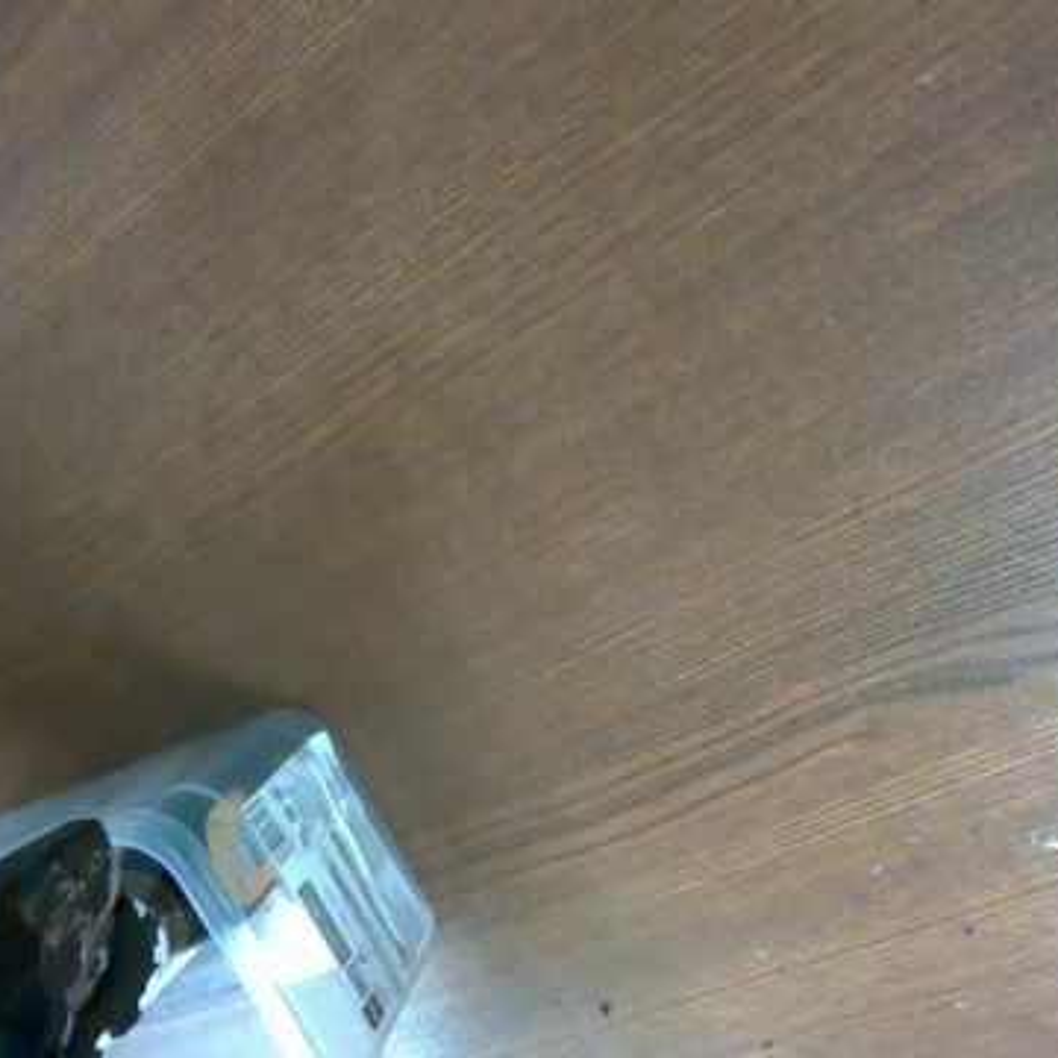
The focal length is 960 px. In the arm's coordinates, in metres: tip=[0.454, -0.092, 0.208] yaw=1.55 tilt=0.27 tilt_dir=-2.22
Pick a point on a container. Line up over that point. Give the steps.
Container: at (242, 812)
Where the gripper would land: (734, 460)
Gap right in the image ≈ -0.144 m
Gap up in the image ≈ -0.109 m
Image right, in the arm's axes = (cos(yaw), sin(yaw)) = (cos(1.55), sin(1.55)) = (0.021, 1.000)
Image up, in the arm's axes = (-sin(yaw), cos(yaw)) = (-1.000, 0.021)
Move = gap right × image right + gap up × image up = -0.144 × (0.021, 1.000) + (-0.109) × (-1.000, 0.021) = (0.106, -0.146) m
Goal = tip + move = (0.454, -0.092) + (0.106, -0.146) = (0.560, -0.238) m
Distance to move = √(0.106² + (-0.146)²) = 0.180 m
Lined up before the move (within 0.02 m)? 0.180 ≥ 0.02, so no
